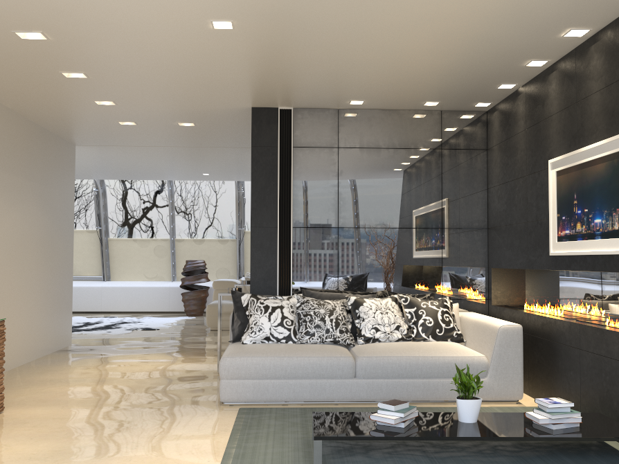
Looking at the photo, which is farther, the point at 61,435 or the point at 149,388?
the point at 149,388

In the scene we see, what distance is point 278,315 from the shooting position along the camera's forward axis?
579 centimetres

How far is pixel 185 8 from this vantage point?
13.4ft

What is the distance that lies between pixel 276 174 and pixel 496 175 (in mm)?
2344

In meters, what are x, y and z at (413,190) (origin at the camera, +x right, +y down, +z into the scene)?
(1.14, -0.45, 6.74)

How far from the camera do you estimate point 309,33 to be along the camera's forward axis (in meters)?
4.53

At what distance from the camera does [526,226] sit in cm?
572

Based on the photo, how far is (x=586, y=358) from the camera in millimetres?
4584

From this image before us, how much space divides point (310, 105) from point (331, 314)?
7.53 feet

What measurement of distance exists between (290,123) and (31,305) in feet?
12.6

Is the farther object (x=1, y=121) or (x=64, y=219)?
(x=64, y=219)

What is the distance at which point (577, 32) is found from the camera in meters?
4.49

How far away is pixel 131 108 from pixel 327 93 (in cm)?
223

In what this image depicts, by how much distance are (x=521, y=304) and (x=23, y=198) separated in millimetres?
5773

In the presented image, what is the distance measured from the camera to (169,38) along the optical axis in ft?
15.2

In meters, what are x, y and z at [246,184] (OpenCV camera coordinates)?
(-1.45, -1.09, 14.08)

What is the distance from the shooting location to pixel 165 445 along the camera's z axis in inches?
160

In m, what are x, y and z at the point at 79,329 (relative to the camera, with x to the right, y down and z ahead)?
(-4.04, 1.71, 10.75)

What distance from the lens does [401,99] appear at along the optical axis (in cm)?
635

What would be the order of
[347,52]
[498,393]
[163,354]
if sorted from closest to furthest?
[347,52] < [498,393] < [163,354]

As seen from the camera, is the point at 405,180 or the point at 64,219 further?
the point at 64,219

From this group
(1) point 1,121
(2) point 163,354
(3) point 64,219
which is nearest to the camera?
(1) point 1,121

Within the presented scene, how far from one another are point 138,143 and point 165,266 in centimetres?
614
